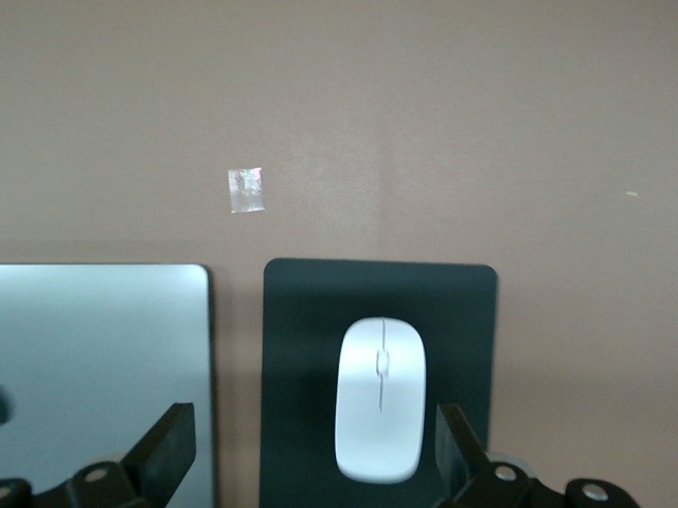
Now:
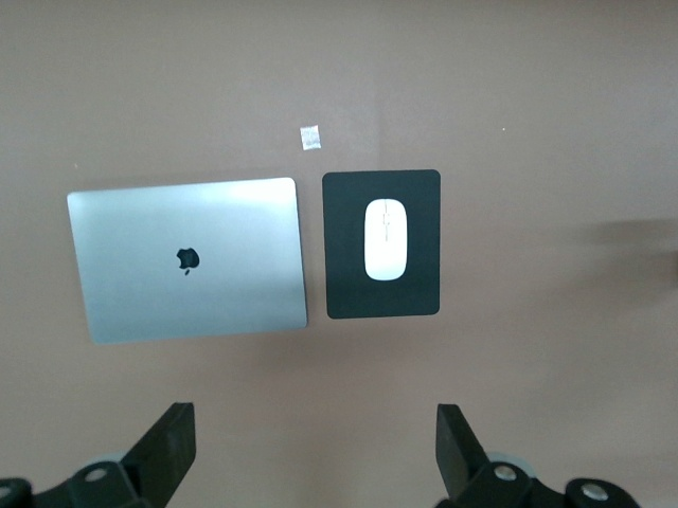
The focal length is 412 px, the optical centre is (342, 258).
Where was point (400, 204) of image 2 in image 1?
[414, 333]
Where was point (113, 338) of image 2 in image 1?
out of view
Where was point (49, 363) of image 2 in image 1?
out of view
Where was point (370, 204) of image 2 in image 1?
[353, 328]
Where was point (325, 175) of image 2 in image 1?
[271, 262]
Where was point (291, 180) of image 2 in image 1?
[202, 270]
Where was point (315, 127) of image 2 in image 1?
[256, 171]
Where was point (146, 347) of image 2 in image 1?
out of view
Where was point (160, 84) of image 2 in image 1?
out of view
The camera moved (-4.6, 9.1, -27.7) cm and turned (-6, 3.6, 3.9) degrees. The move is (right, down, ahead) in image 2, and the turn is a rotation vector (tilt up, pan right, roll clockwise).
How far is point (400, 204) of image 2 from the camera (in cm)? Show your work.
In image 1: (414, 333)
Lens distortion: small
Corrected for the turn = (414, 333) rotated by (6, -3.6, -3.9) degrees = (390, 285)
Parallax in y = 285 − 204 = 81 px
Pixels from centre = 285 − 258 = 27 px
Depth = (focal length × move down − pixels from centre × move ahead) / parallax = (412 × 9.1 − 27 × (-27.7)) / 81 = (3749.2 − (-747.9)) / 81 = 4497.1 / 81 = 55.5 cm
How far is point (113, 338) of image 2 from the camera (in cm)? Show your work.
In image 1: out of view, so can't triangulate
Depth by eye ≈ 57.7 cm
